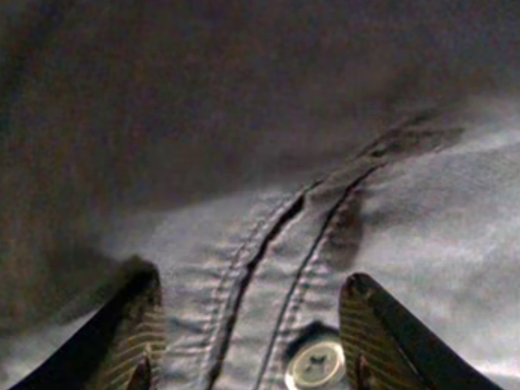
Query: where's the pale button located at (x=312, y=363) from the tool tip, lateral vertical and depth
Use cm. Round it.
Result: right: 2 centimeters, down: 3 centimeters, forward: 1 centimeter
